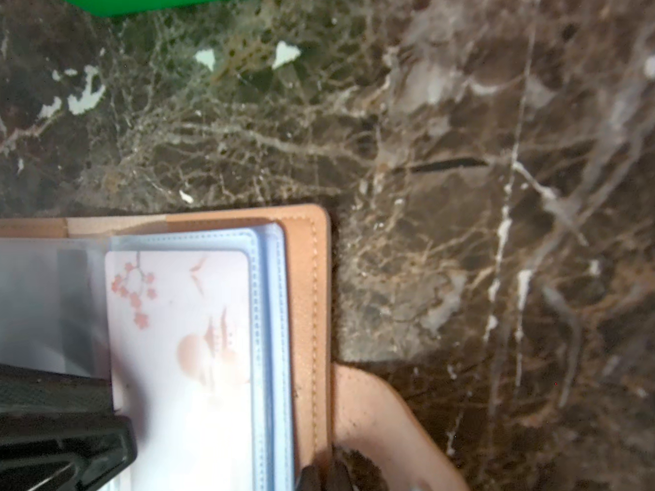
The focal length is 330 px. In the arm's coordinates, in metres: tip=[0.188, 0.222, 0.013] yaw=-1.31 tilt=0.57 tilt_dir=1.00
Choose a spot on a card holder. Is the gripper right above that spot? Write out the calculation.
Card holder: pixel (308, 294)
Spot straight below the gripper: (322, 474)
Gap right in the image ~ -0.002 m
Gap up in the image ~ 0.050 m
Image right, in the arm's axes = (cos(yaw), sin(yaw)) = (cos(-1.31), sin(-1.31)) = (0.258, -0.966)
Image up, in the arm's axes = (-sin(yaw), cos(yaw)) = (0.966, 0.258)
Move = gap right * image right + gap up * image up = -0.002 * (0.258, -0.966) + 0.050 * (0.966, 0.258) = (0.048, 0.015) m
Target = tip + move = (0.188, 0.222) + (0.048, 0.015) = (0.236, 0.237) m
Length of the move = sqrt(0.048**2 + 0.015**2) = 0.050 m
Lined up (within 0.02 m)? 0.050 >= 0.02, so no
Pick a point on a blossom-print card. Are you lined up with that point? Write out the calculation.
Blossom-print card: pixel (181, 370)
Spot straight below the gripper: (322, 474)
Gap right in the image ~ -0.041 m
Gap up in the image ~ 0.029 m
Image right, in the arm's axes = (cos(yaw), sin(yaw)) = (cos(-1.31), sin(-1.31)) = (0.258, -0.966)
Image up, in the arm's axes = (-sin(yaw), cos(yaw)) = (0.966, 0.258)
Move = gap right * image right + gap up * image up = -0.041 * (0.258, -0.966) + 0.029 * (0.966, 0.258) = (0.017, 0.047) m
Target = tip + move = (0.188, 0.222) + (0.017, 0.047) = (0.205, 0.269) m
Length of the move = sqrt(0.017**2 + 0.047**2) = 0.050 m
Lined up (within 0.02 m)? 0.050 >= 0.02, so no
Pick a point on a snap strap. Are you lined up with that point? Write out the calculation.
Snap strap: pixel (393, 435)
Spot straight below the gripper: (322, 474)
Gap right in the image ~ 0.021 m
Gap up in the image ~ 0.016 m
Image right, in the arm's axes = (cos(yaw), sin(yaw)) = (cos(-1.31), sin(-1.31)) = (0.258, -0.966)
Image up, in the arm's axes = (-sin(yaw), cos(yaw)) = (0.966, 0.258)
Move = gap right * image right + gap up * image up = 0.021 * (0.258, -0.966) + 0.016 * (0.966, 0.258) = (0.021, -0.016) m
Target = tip + move = (0.188, 0.222) + (0.021, -0.016) = (0.209, 0.206) m
Length of the move = sqrt(0.021**2 + (-0.016)**2) = 0.026 m
Lined up (within 0.02 m)? 0.026 >= 0.02, so no
